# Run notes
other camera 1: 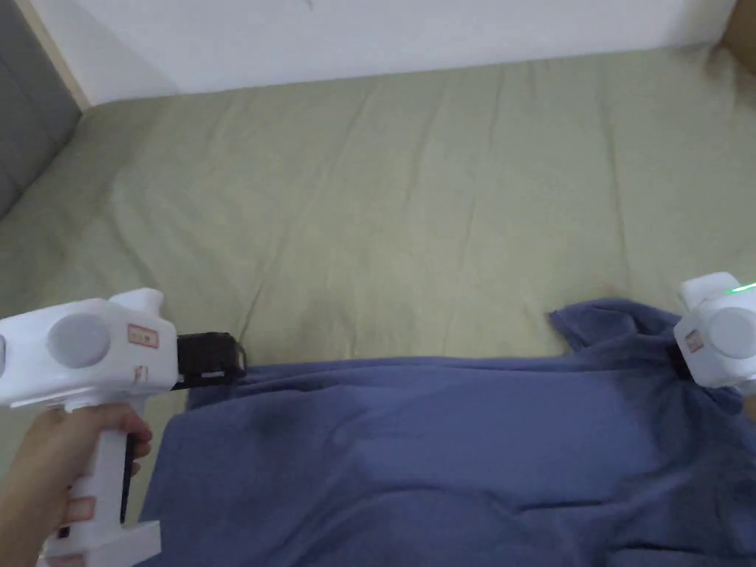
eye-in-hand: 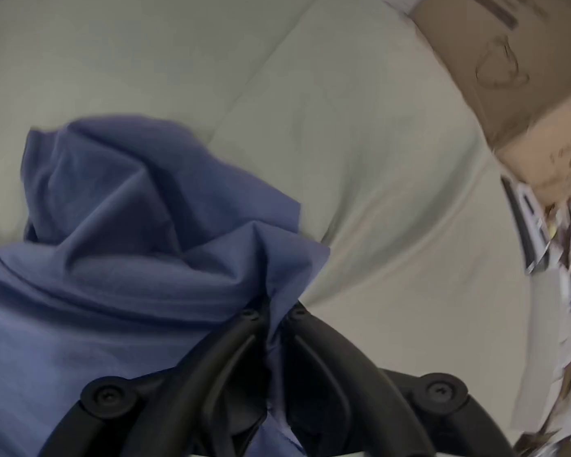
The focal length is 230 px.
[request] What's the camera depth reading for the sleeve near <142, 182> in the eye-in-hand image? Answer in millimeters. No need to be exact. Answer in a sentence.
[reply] The distance between the lens and the sleeve near <142, 182> in the eye-in-hand image is 97 millimetres.
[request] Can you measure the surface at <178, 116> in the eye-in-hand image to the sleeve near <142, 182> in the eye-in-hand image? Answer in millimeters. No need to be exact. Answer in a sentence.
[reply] Taking depth into account, the surface at <178, 116> in the eye-in-hand image and the sleeve near <142, 182> in the eye-in-hand image are 43 millimetres apart.
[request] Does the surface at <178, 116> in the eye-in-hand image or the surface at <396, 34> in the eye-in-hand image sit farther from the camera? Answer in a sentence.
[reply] Depth comparison of the surface at <178, 116> in the eye-in-hand image and the surface at <396, 34> in the eye-in-hand image: the farther is the surface at <396, 34> in the eye-in-hand image.
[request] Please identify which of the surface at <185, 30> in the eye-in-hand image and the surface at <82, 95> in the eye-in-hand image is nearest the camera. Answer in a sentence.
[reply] Between the surface at <185, 30> in the eye-in-hand image and the surface at <82, 95> in the eye-in-hand image, the one that comes first in depth is the surface at <82, 95> in the eye-in-hand image.
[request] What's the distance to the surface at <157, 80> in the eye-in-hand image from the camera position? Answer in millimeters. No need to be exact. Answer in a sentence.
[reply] The camera sees the surface at <157, 80> in the eye-in-hand image at a depth of 109 millimetres.
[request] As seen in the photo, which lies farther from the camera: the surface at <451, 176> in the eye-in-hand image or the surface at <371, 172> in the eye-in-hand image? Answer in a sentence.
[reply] Between the surface at <451, 176> in the eye-in-hand image and the surface at <371, 172> in the eye-in-hand image, the greater distance from the camera belongs to the surface at <451, 176> in the eye-in-hand image.
